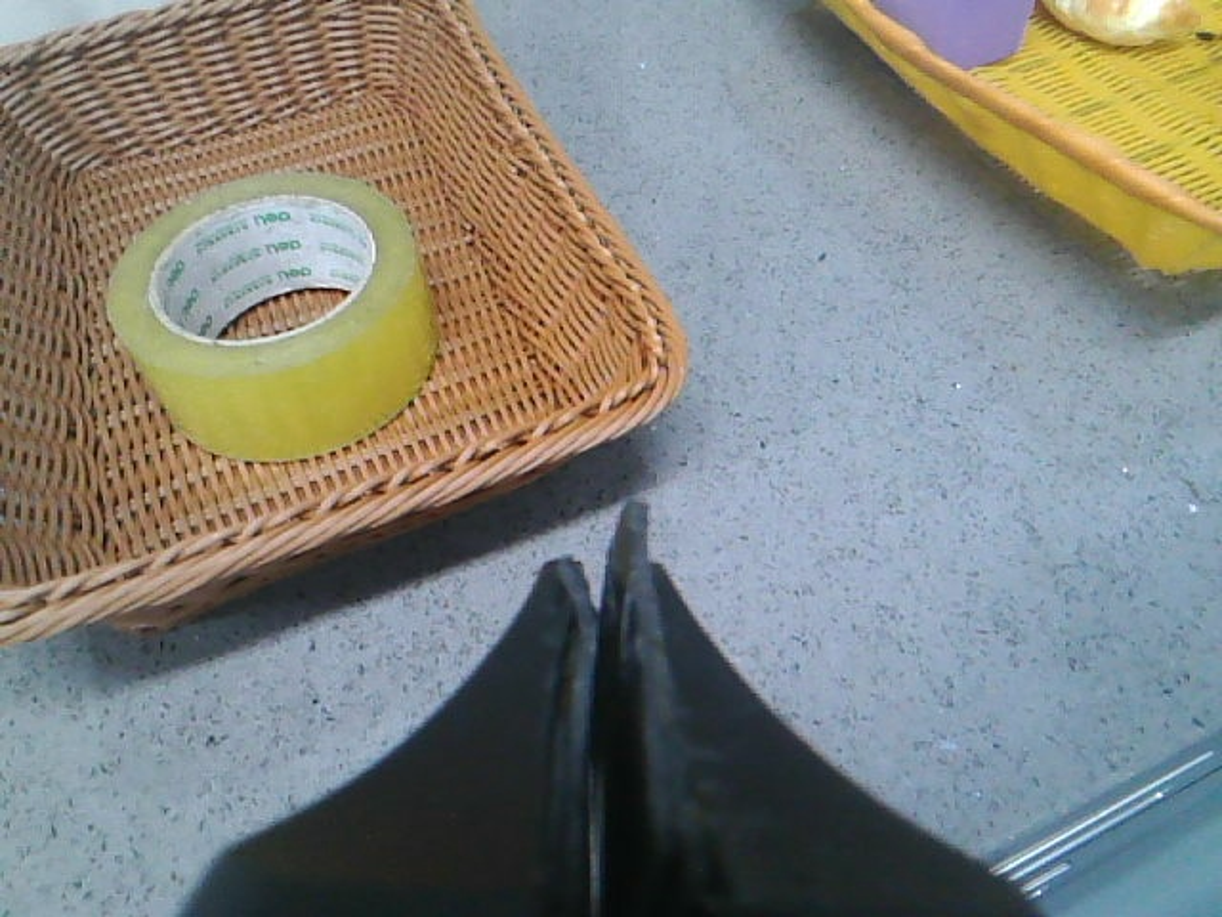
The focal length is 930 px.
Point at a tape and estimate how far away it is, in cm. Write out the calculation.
Pixel: (298, 392)
Opposite edges: (137, 364), (421, 269)
Apparent size = sqrt((421 - 137)^2 + (364 - 269)^2) = 299 px
Actual size ≈ 10.1 cm
Distance = focal length * actual size / apparent size = 930 * 10.1 / 299 = 31.4 cm
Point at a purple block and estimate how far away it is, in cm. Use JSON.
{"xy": [974, 33], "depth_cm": 49.3}
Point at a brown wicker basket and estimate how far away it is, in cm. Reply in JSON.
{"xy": [128, 113], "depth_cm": 47.8}
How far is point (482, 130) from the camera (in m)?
0.426
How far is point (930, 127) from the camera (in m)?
0.497
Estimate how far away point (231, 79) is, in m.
0.488
